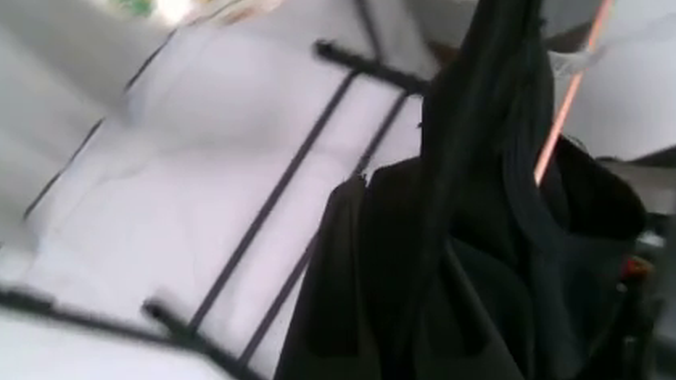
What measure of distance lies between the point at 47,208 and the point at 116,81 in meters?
0.385

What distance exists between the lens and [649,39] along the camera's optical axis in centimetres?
110.8

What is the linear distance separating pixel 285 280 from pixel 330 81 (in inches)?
19.80

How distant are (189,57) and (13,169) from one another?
20.96 inches

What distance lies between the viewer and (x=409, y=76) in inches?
46.94

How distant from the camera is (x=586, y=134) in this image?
106.0cm

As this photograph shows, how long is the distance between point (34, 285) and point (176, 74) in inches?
25.64

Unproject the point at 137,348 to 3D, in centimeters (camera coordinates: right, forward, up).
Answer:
(-44.3, 112.8, -35.1)

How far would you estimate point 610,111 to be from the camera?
1.069m

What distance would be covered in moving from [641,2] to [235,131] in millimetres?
962

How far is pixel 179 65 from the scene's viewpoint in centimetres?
143.2

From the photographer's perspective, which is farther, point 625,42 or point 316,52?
point 316,52

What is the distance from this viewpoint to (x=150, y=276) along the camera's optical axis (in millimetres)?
1197

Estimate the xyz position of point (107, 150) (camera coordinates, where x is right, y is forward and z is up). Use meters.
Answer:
(-0.616, 1.377, 0.104)

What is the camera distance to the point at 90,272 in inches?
48.80

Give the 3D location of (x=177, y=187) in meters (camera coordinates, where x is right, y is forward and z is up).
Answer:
(-0.395, 1.278, 0.005)

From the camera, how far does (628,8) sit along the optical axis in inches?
45.25

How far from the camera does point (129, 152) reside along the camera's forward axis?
135.7cm

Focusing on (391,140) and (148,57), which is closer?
(391,140)

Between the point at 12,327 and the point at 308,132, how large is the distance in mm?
856
